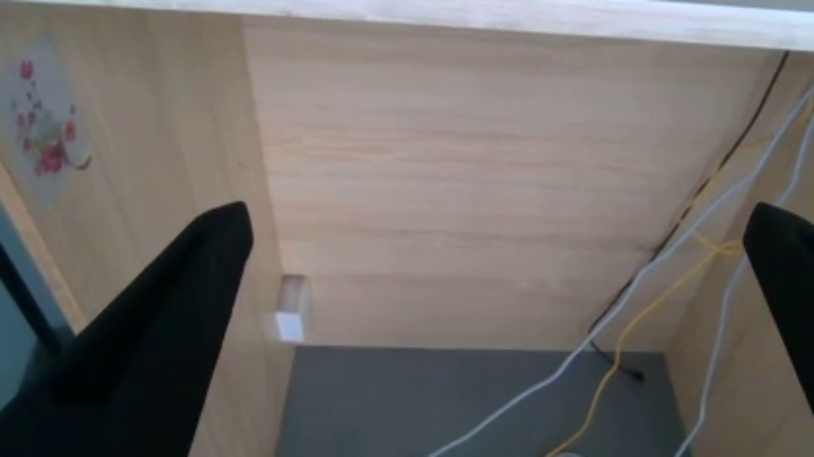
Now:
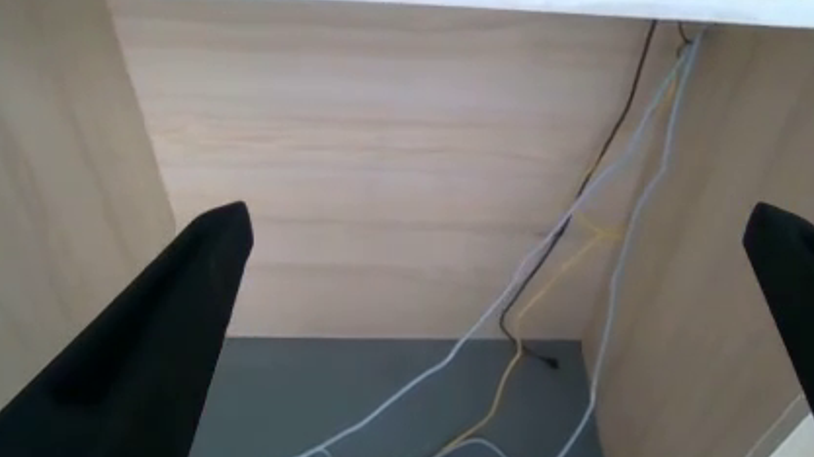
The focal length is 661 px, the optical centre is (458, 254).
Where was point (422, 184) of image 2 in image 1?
[532, 197]
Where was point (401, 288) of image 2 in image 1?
[493, 299]
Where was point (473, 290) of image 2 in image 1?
[565, 302]
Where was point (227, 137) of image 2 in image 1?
[342, 149]
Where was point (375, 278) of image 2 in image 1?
[469, 290]
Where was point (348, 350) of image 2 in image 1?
[433, 361]
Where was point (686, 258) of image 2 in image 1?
out of view
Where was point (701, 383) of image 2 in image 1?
out of view
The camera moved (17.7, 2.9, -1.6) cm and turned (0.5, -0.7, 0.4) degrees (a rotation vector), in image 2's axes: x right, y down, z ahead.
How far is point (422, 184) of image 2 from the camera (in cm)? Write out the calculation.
Match in image 1: (532, 197)
Lens distortion: small
With the camera's turn undone = (532, 197) rotated by (-0.5, 0.7, -0.4) degrees = (540, 202)
Parallax in x = 540 - 422 = 118 px
Pixels from centre = 540 - 458 = 82 px
Depth = (focal length * move right - pixels from centre * move ahead) / parallax = (661 * 17.7 - 82 * (-1.6)) / 118 = (11699.7 - (-131.2)) / 118 = 11830.9 / 118 = 100.3 cm
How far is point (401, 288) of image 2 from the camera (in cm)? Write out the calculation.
Match in image 1: (493, 299)
Lens distortion: small
With the camera's turn undone = (493, 299) rotated by (-0.5, 0.7, -0.4) degrees = (501, 305)
Parallax in x = 501 - 401 = 100 px
Pixels from centre = 501 - 458 = 43 px
Depth = (focal length * move right - pixels from centre * move ahead) / parallax = (661 * 17.7 - 43 * (-1.6)) / 100 = (11699.7 - (-68.8)) / 100 = 11768.5 / 100 = 117.7 cm
